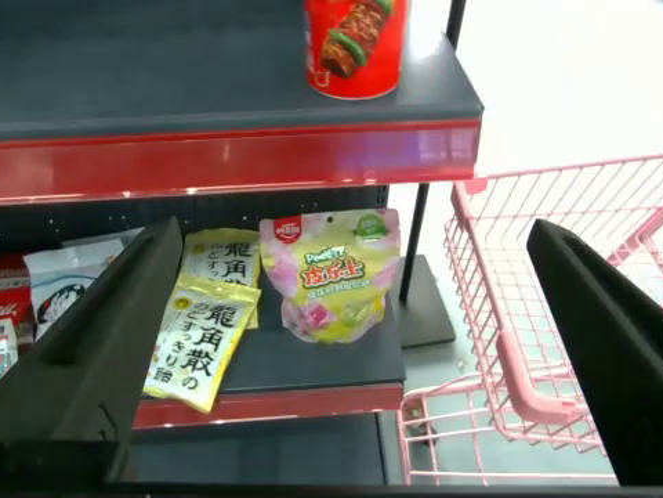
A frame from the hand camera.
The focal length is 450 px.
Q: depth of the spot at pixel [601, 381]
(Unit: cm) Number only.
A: 9.4
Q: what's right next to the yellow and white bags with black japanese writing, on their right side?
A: a colorful pink and green bag is sitting to the right of them on the same shelf.
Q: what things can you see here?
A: snack bags, a red can, shelves, a pink cart, gripper jaws
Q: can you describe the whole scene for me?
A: a gripper is facing a dark store-style shelf with red edges that holds several packaged snacks. a red can with a picture of skewered food stands on the upper shelf. a pink wire shopping cart is off to the right on a pale floor.
